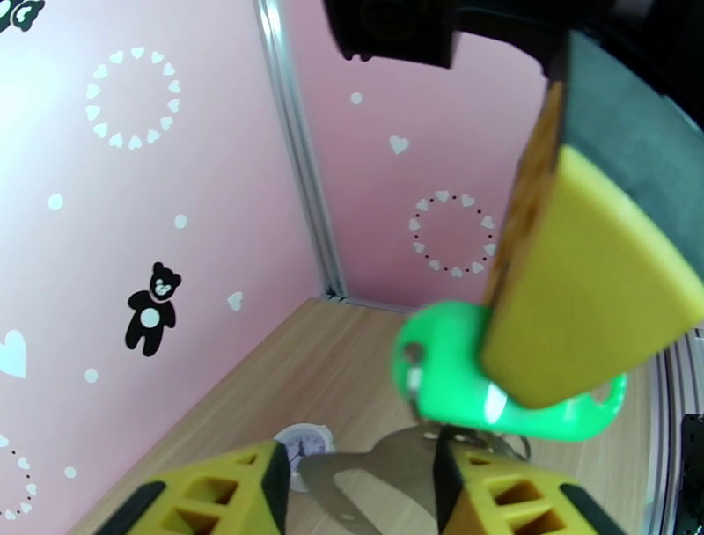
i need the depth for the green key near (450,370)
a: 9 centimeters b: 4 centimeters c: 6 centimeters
c

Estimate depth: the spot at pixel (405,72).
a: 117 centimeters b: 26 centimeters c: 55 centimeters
c

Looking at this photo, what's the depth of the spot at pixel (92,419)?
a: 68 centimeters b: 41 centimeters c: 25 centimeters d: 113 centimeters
b

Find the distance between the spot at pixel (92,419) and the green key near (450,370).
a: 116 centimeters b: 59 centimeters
b

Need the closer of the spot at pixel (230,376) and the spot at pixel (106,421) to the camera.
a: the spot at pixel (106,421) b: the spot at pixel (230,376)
a

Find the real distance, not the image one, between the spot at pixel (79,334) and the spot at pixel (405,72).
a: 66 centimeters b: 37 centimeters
a

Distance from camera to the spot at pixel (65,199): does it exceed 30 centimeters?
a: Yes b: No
a

